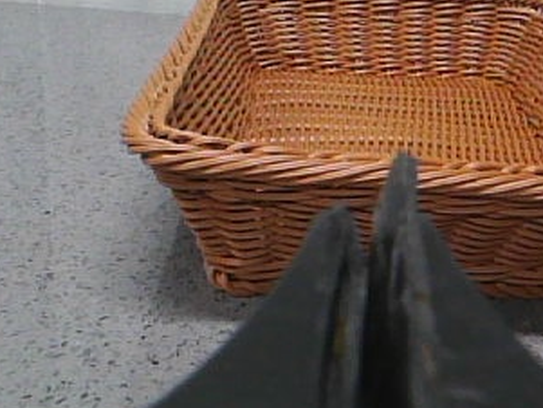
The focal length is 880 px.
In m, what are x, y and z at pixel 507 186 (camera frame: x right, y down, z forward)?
(0.079, -0.005, 0.294)

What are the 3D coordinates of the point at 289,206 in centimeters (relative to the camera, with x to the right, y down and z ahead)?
(0.6, 0.1, 30.7)

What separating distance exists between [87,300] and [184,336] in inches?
1.70

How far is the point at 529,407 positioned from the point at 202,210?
24.9cm

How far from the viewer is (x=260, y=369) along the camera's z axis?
81 millimetres

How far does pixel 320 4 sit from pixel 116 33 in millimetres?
202

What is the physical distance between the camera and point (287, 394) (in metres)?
0.077

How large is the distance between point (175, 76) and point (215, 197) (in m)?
0.095

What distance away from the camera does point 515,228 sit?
31.3 centimetres

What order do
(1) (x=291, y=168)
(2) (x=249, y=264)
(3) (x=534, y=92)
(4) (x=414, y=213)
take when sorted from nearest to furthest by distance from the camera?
1. (4) (x=414, y=213)
2. (1) (x=291, y=168)
3. (2) (x=249, y=264)
4. (3) (x=534, y=92)

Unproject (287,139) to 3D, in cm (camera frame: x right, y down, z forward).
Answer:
(0.8, -3.4, 47.5)

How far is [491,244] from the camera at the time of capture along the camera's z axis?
0.322 metres

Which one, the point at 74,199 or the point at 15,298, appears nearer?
the point at 15,298

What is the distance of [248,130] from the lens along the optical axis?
0.491 metres

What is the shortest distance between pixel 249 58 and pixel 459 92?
14.1 cm

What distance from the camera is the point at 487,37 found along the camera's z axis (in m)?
0.592

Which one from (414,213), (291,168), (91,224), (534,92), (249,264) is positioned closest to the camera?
(414,213)

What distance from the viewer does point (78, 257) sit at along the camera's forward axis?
14.70 inches

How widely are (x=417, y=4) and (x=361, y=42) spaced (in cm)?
4.7

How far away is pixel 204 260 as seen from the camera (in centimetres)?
35.1

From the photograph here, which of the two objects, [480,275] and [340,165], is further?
[480,275]

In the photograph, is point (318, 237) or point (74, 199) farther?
point (74, 199)

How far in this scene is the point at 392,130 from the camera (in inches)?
19.60
